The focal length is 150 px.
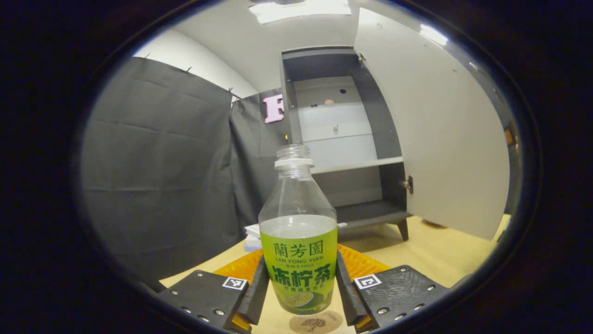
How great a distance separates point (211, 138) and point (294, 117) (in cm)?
80.1

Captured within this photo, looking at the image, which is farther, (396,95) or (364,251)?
(364,251)

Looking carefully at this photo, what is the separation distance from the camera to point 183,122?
2.550ft

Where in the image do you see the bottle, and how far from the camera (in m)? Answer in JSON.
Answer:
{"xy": [299, 241], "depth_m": 0.083}

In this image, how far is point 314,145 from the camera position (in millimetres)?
736

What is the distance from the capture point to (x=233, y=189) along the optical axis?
108.3 centimetres

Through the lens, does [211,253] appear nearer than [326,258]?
No

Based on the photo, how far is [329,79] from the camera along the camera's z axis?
73.7cm

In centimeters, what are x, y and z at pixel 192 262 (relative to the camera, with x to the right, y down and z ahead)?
(-65.2, 67.3, 57.3)

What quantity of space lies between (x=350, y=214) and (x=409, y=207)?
0.799 ft

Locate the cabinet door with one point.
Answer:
[440, 139]

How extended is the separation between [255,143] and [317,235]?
1.179 m

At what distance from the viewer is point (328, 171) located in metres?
0.449

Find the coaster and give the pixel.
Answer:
(316,322)

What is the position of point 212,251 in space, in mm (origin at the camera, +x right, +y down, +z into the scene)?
(-565, 637, 738)

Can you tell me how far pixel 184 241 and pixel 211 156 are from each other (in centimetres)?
72.1

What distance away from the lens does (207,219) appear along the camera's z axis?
2.655 feet

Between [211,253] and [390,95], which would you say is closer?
[390,95]

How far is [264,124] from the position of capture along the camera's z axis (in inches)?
48.38

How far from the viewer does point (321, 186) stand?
0.703m
